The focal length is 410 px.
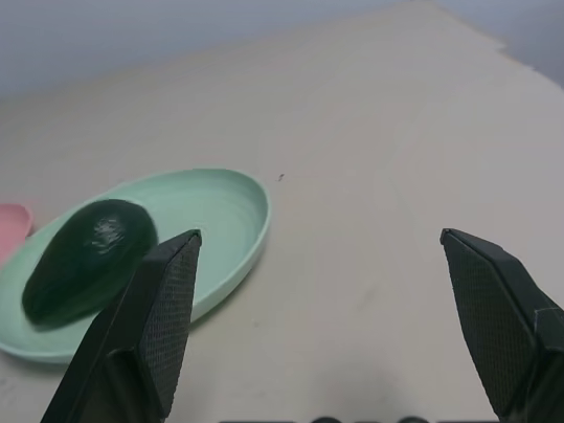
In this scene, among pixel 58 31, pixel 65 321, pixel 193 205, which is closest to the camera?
pixel 65 321

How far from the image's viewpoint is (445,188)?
0.28 metres

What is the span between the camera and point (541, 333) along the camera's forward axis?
76 mm

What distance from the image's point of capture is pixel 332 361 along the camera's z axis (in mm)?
190

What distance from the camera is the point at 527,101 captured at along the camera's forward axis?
1.183 feet

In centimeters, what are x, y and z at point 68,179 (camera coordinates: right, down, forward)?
(-23.1, -3.5, 44.6)

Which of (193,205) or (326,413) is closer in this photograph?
(326,413)

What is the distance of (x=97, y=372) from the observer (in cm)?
7.3

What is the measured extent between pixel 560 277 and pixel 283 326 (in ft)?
0.46

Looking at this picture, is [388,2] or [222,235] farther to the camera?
[388,2]

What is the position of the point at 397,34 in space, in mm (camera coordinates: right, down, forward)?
(175, -270, 624)

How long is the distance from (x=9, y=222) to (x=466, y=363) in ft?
1.27

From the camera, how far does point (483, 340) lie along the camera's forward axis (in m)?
0.10

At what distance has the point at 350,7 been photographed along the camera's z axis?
74.5 cm

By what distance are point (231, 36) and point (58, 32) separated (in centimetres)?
30.8

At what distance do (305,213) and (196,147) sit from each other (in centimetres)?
19.9

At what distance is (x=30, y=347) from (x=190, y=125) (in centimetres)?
33.3

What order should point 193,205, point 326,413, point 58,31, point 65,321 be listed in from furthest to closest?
point 58,31 → point 193,205 → point 65,321 → point 326,413

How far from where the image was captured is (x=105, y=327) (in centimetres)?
8.2

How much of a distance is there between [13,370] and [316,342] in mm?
172

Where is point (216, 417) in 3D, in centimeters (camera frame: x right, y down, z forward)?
(-2.9, 9.1, 17.9)

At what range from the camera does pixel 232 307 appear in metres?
0.24

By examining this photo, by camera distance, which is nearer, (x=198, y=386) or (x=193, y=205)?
(x=198, y=386)
